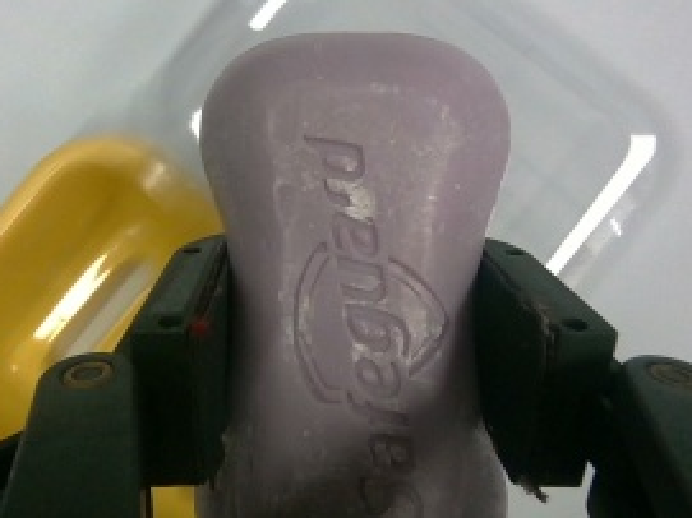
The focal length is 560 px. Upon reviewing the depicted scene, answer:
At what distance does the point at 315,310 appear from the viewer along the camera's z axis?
69 millimetres

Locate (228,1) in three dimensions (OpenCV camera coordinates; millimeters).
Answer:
(-36, -78, 165)

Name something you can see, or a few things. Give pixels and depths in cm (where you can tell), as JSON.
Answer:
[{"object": "lilac soap bar", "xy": [356, 274], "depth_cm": 6.9}, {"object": "clear plastic lid", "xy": [583, 149]}]

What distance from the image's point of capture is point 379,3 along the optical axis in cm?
16.8

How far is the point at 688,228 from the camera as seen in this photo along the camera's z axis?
0.560ft

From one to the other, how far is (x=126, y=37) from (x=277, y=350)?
0.137m

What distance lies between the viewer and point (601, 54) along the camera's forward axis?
17.1 centimetres

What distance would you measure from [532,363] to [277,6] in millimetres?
138

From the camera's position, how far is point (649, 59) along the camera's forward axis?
6.76 inches

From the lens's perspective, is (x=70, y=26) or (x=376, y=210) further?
(x=70, y=26)

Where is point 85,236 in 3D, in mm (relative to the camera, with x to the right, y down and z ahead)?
(-72, -6, 147)

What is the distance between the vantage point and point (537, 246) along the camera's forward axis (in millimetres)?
168

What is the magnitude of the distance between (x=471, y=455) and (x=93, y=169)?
10.7 centimetres

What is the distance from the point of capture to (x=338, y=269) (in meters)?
0.069

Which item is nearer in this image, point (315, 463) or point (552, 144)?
point (315, 463)

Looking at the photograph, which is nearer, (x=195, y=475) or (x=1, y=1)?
(x=195, y=475)

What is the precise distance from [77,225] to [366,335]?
4.17 inches

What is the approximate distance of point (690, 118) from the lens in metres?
0.172
